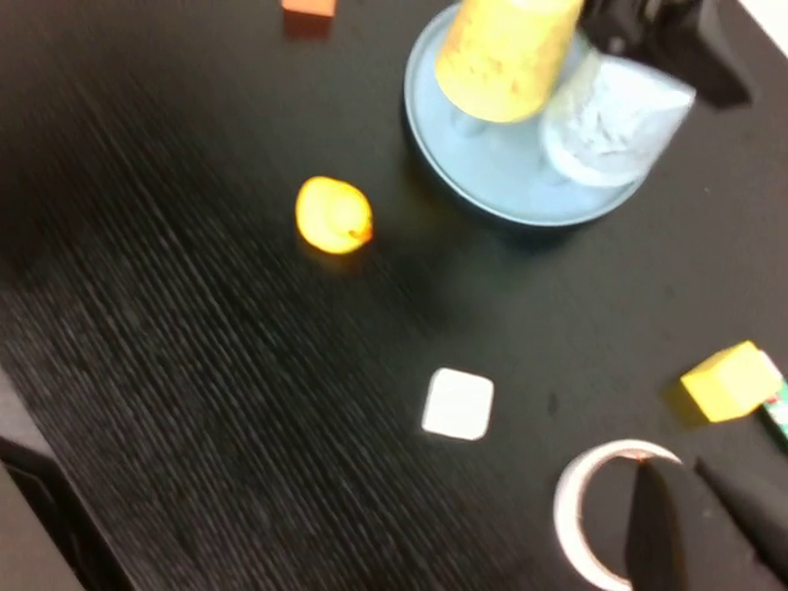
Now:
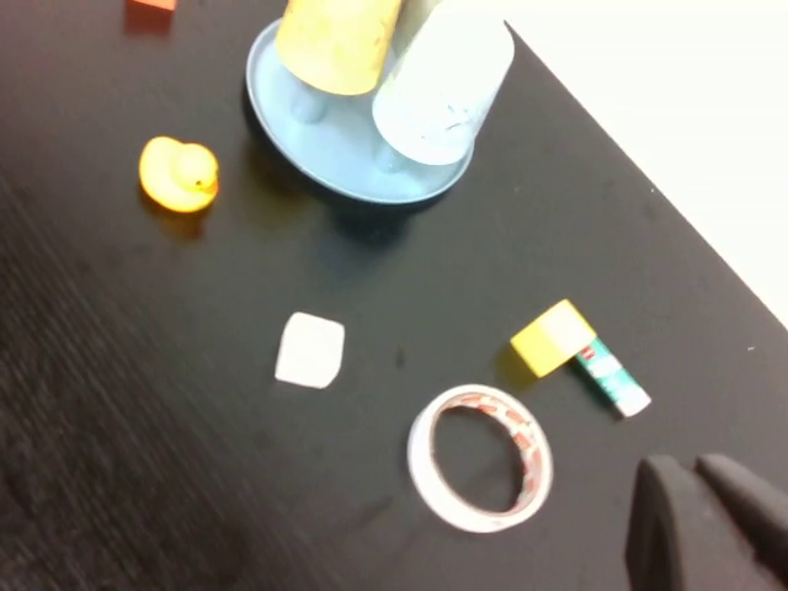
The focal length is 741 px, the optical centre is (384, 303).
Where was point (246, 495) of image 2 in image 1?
[391, 551]
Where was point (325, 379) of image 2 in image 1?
[473, 433]
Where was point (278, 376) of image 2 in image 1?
[425, 427]
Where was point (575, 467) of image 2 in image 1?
hidden
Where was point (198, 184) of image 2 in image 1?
[351, 233]
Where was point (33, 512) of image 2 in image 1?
[203, 562]
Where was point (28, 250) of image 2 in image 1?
[195, 302]
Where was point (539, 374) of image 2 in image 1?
[712, 419]
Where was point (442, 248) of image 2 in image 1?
[610, 272]
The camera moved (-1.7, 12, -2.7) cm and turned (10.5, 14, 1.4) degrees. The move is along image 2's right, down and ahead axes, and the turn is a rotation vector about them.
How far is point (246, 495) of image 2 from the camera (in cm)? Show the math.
Same point in image 1: (391, 551)
Lens distortion: small
Corrected for the turn = (391, 551) rotated by (-10.5, -14, -1.4) degrees = (207, 726)
Disparity in y = 726 - 495 = 231 px
Pixels from centre = 726 - 303 = 423 px
Depth = (focal length × move down - pixels from centre × move ahead) / disparity = (741 × 12 - 423 × (-2.7)) / 231 = (8892 - (-1142.1)) / 231 = 10034.1 / 231 = 43.4 cm
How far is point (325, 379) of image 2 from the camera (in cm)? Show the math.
Same point in image 1: (473, 433)
Lens distortion: small
Corrected for the turn = (473, 433) rotated by (-10.5, -14, -1.4) degrees = (295, 580)
Disparity in y = 580 - 379 = 201 px
Pixels from centre = 580 - 303 = 277 px
Depth = (focal length × move down - pixels from centre × move ahead) / disparity = (741 × 12 - 277 × (-2.7)) / 201 = (8892 - (-747.9)) / 201 = 9639.9 / 201 = 48.0 cm
